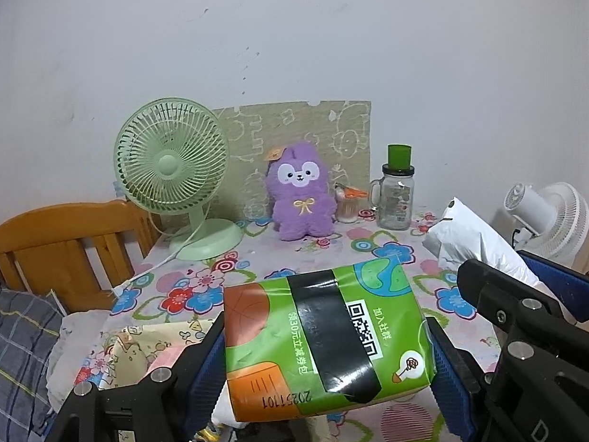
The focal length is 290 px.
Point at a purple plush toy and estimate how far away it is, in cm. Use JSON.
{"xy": [302, 196], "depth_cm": 60.9}
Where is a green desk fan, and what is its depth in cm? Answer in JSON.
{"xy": [173, 165], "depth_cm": 42.9}
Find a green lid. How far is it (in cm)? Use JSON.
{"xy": [399, 157], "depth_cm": 59.2}
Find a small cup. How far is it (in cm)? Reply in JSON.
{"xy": [349, 205], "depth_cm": 67.8}
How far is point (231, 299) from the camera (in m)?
0.10
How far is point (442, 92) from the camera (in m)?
0.66
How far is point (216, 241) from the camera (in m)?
0.59
